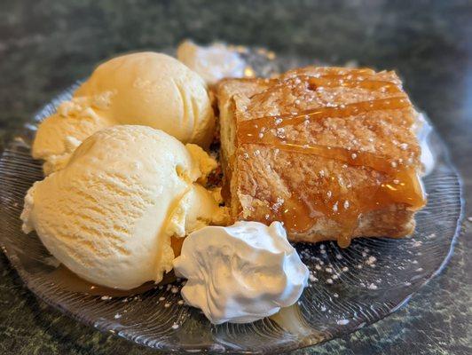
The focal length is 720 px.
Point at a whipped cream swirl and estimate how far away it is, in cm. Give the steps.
Pixel: (241, 272)
Endpoints: (174, 268), (307, 272)
Apparent size = √((307 − 174)² + (272 − 268)²) = 133 px
Physical size ≈ 4.8 cm
Depth = focal length × physical size / apparent size = 720 × 4.8 / 133 = 26.0 cm
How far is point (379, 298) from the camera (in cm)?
27.1
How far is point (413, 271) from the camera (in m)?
0.28
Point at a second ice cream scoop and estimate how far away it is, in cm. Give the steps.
Pixel: (121, 205)
Endpoints: (41, 239), (211, 162)
Apparent size = √((211 − 41)² + (239 − 162)²) = 187 px
Physical size ≈ 7.1 cm
Depth = focal length × physical size / apparent size = 720 × 7.1 / 187 = 27.3 cm
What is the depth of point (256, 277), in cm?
26.2
